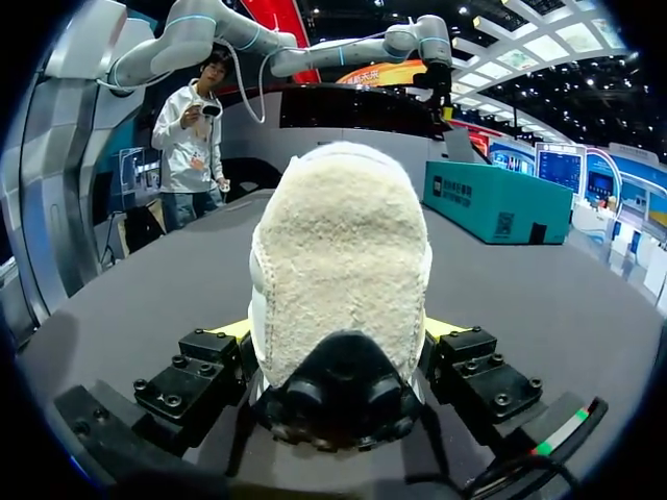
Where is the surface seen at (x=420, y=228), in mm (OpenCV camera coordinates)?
(26, -4, 67)

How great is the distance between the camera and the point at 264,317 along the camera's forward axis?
2.53 inches

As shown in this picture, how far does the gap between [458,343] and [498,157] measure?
623.9cm

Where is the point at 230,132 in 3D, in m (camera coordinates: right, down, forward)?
(-1.359, -1.353, 2.322)

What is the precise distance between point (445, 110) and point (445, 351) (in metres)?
0.623

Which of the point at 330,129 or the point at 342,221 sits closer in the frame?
the point at 342,221

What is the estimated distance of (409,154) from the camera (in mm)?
2374

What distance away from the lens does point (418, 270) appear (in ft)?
0.217

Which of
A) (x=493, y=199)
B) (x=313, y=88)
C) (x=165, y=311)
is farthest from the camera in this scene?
(x=313, y=88)

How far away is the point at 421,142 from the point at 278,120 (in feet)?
5.618

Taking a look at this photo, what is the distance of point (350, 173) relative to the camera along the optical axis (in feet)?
0.204

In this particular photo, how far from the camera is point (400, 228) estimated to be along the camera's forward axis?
0.065 metres

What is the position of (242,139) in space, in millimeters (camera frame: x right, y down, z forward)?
(-1184, -1242, 2341)

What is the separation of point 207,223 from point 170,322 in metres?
0.323

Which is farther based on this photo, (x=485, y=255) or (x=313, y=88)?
(x=313, y=88)

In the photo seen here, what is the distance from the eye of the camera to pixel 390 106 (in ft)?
7.195

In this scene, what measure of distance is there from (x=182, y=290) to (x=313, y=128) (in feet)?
8.192

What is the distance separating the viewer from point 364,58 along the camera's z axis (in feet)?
1.743

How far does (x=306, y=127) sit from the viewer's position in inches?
90.54

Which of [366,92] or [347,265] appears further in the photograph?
[366,92]

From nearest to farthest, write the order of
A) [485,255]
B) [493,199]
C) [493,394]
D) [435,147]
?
1. [493,394]
2. [485,255]
3. [493,199]
4. [435,147]

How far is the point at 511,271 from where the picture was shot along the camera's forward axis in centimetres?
23.9
